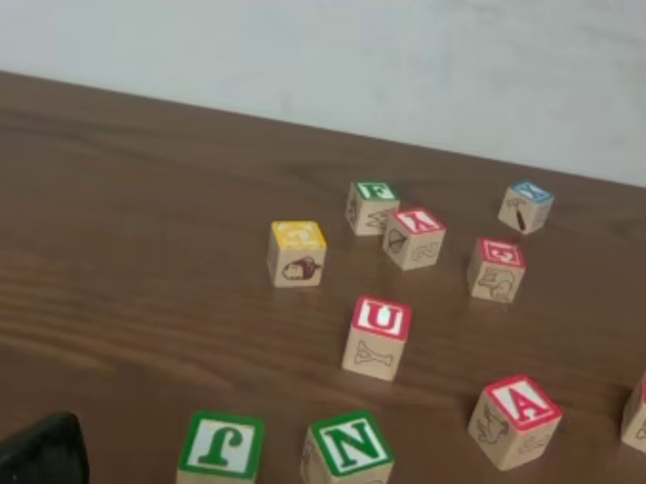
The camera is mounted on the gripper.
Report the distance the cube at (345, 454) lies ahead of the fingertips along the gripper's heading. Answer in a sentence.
Along the tool axis, the cube at (345, 454) sits beyond the tool tip by 11.7 cm.
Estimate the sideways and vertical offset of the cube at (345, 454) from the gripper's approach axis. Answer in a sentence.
In gripper coordinates, pointing the fingers straight at the cube at (345, 454) calls for a shift of 0.7 cm to the left and 12.4 cm down.
